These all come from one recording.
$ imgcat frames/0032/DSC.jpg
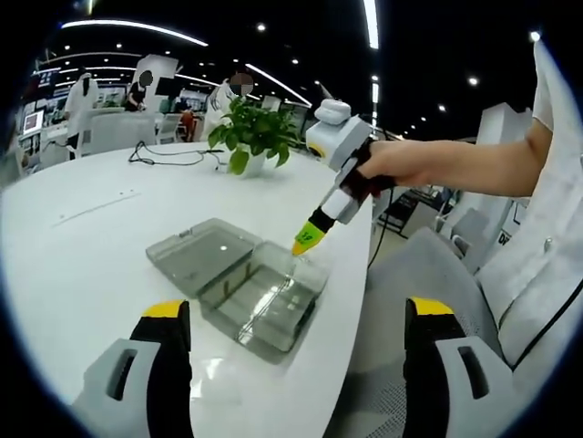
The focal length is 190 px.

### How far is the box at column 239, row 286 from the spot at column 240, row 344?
Roughly 0.093 metres.

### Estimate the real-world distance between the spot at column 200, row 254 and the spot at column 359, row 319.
Roughly 0.281 metres.

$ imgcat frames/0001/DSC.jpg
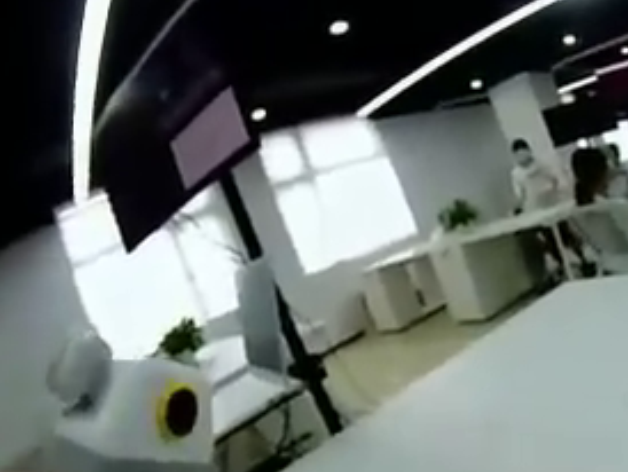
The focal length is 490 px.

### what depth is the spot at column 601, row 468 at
Roughly 0.384 metres.

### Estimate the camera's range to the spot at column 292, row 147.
Roughly 5.797 metres.

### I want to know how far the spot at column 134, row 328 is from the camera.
Roughly 4.714 metres.

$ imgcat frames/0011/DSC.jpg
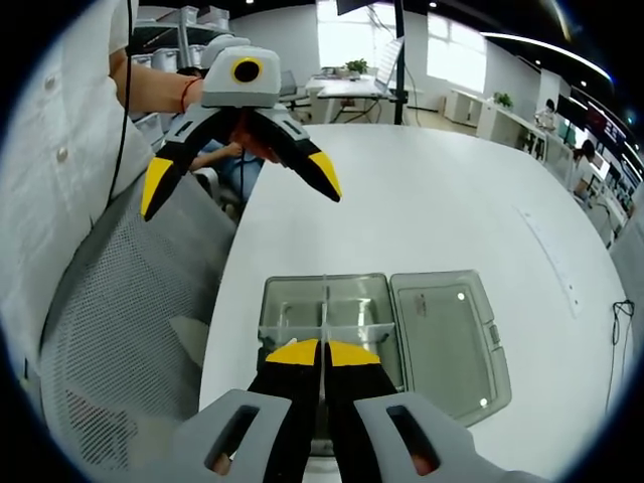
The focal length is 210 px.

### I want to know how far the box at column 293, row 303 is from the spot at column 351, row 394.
Roughly 0.174 metres.

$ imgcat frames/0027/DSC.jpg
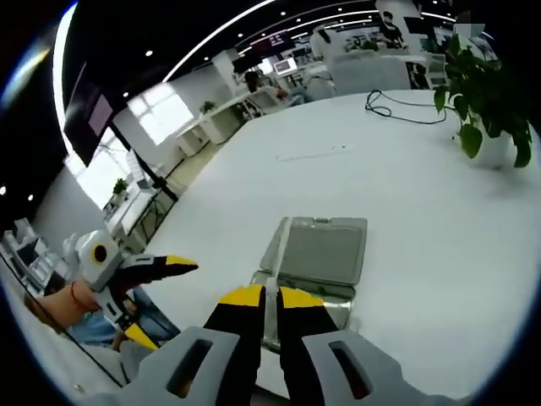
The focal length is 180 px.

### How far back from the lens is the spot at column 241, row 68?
Roughly 2.851 metres.

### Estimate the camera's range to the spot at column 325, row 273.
Roughly 0.240 metres.

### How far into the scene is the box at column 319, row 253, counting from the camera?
Roughly 0.273 metres.

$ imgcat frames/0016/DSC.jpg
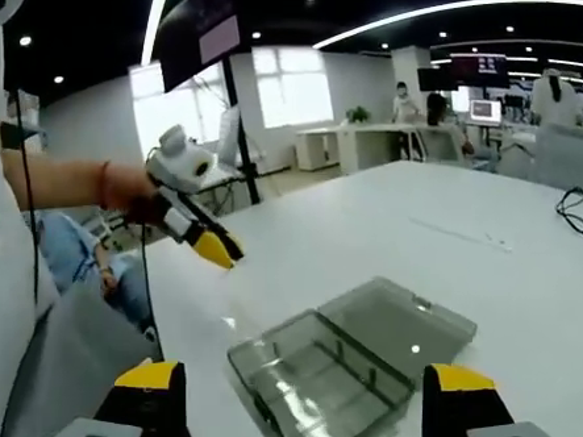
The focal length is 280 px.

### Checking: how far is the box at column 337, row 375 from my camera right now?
Roughly 0.266 metres.

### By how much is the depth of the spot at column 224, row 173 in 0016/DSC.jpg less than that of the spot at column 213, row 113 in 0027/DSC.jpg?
2.334 metres.

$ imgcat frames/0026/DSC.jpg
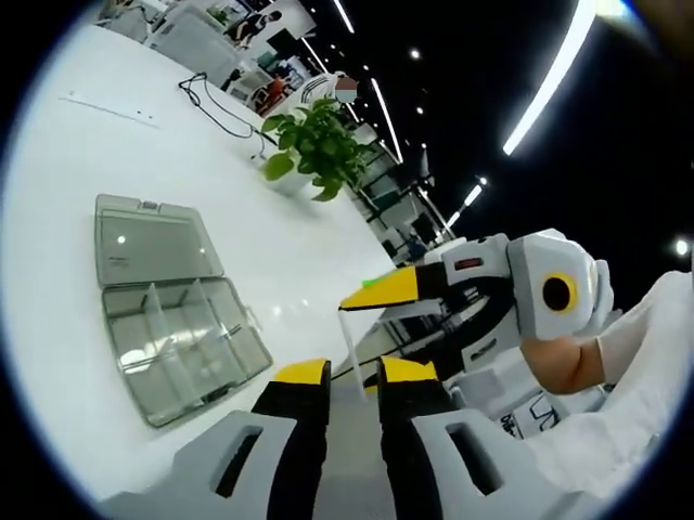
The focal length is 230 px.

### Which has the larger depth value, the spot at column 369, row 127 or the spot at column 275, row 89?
The spot at column 369, row 127.

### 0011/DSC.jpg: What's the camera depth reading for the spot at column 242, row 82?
Roughly 0.141 metres.

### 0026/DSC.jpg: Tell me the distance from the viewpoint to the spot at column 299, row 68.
Roughly 3.696 metres.

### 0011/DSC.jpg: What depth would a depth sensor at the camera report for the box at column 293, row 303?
Roughly 0.229 metres.

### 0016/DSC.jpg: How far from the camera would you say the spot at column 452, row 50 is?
Roughly 4.473 metres.

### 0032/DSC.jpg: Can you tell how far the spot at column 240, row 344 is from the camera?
Roughly 0.180 metres.

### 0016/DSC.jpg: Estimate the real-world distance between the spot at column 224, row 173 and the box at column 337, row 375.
Roughly 0.882 metres.

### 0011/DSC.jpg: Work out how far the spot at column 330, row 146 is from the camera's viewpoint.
Roughly 0.505 metres.

